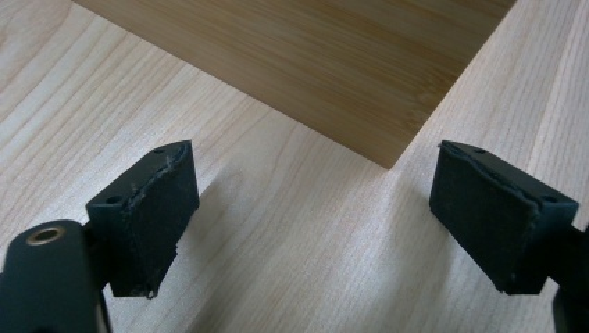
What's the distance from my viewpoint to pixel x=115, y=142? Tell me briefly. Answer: Its depth is about 10.9 cm.
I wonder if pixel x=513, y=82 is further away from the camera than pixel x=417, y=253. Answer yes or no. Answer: yes
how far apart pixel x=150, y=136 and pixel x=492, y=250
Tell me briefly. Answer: ~11.1 cm
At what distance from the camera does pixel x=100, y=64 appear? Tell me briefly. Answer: About 12.4 cm from the camera.
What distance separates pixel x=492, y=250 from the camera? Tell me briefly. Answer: It's 6.9 cm away.
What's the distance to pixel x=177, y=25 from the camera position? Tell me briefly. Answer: It's 10.6 cm away.
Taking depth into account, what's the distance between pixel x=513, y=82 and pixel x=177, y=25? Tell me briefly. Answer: Best guess: 13.4 cm.
